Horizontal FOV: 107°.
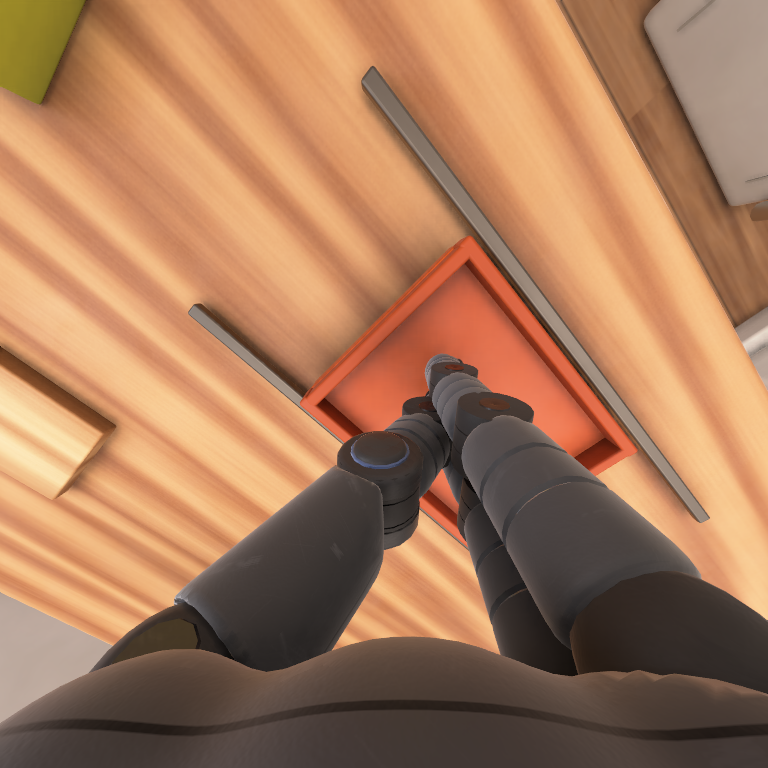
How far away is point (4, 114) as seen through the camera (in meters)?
0.164

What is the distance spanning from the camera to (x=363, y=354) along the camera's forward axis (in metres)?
0.166

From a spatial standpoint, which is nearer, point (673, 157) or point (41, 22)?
point (41, 22)

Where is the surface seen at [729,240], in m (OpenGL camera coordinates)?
(1.135, 0.471, -0.926)

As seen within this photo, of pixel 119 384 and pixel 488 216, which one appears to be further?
pixel 119 384

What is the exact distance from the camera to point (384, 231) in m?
0.182

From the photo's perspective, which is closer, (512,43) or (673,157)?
(512,43)

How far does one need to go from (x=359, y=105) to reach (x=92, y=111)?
15.4cm

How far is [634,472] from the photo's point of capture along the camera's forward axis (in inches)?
9.65

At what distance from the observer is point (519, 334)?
0.176 metres

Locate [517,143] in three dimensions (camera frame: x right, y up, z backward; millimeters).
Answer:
(78, 140, -164)

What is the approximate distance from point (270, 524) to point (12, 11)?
26.0cm

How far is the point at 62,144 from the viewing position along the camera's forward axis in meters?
0.168

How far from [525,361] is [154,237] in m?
0.256

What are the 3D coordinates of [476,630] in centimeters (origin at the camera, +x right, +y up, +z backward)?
(10.8, -28.8, -32.9)

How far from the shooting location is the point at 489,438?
76 mm

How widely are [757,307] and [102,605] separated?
1.858 meters

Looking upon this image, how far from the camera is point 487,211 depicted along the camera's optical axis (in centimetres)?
17.7

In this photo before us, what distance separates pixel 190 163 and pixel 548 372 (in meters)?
0.258

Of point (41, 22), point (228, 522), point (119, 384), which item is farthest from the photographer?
point (228, 522)

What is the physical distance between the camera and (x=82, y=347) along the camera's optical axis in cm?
21.4

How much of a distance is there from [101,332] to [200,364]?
0.073 m

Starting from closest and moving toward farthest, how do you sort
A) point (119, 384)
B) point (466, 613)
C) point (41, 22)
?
point (41, 22) < point (119, 384) < point (466, 613)
